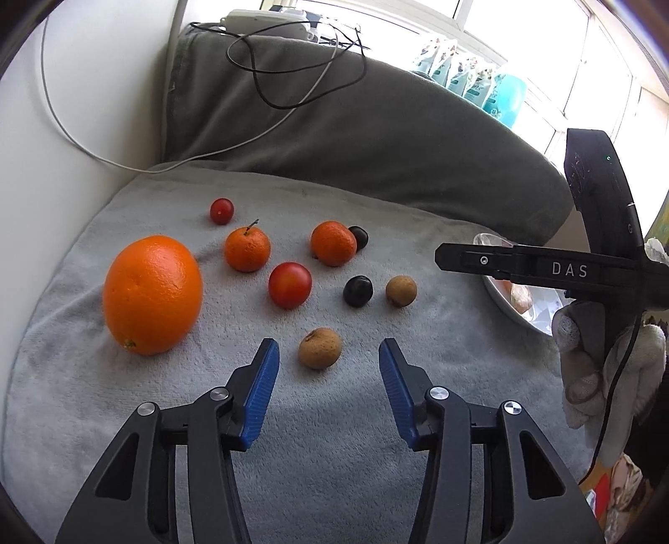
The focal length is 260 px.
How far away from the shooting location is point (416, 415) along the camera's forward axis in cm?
7.0

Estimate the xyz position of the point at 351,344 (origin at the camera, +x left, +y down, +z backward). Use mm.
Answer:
(-16, 47, -179)

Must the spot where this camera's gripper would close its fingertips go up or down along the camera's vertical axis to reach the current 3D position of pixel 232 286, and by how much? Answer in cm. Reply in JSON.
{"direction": "up", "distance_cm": 2.9}

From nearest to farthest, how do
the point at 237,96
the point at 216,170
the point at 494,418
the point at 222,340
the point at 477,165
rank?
the point at 494,418 < the point at 222,340 < the point at 237,96 < the point at 216,170 < the point at 477,165

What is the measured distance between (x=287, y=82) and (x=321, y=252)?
0.238 m

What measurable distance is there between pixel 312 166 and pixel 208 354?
0.951 ft

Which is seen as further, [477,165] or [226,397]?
[477,165]

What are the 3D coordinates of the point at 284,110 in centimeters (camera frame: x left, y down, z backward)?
(6.0, -22.6, -29.0)

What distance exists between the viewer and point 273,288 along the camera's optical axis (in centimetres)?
17.6

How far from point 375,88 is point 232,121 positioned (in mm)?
198

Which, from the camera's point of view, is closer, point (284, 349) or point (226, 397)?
point (226, 397)

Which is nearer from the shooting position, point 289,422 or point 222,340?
point 289,422

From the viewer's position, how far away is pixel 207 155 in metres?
0.309

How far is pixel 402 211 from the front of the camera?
1.124ft

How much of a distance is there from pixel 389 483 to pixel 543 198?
0.578 metres

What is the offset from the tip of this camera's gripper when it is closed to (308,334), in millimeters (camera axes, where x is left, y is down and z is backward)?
(14, 4, -45)

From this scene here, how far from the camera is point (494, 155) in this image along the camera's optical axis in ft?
1.096

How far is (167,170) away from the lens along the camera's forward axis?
0.270m

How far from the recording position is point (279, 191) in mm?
296

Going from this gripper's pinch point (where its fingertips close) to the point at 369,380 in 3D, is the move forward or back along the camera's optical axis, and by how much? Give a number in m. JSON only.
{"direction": "forward", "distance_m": 0.028}

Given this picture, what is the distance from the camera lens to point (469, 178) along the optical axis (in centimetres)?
36.8

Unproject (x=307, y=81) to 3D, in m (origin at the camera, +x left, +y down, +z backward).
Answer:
(0.028, -0.253, -0.259)

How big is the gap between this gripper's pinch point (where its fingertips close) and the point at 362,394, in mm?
47

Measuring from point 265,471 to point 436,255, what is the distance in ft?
0.556

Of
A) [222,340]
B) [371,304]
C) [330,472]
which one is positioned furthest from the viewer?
[371,304]

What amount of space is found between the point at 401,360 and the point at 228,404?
0.220ft

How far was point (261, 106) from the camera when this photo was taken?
0.281m
